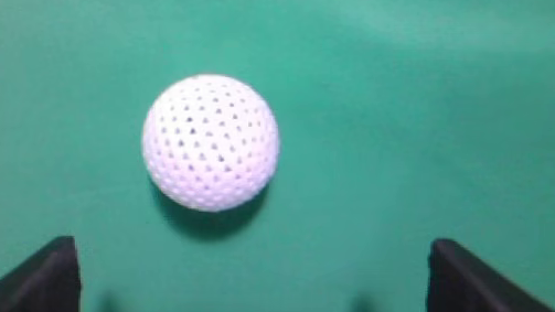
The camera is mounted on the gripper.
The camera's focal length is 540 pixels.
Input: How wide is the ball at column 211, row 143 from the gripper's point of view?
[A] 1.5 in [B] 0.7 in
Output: [A] 1.5 in
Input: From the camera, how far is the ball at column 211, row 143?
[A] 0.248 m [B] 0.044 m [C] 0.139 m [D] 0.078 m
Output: [C] 0.139 m
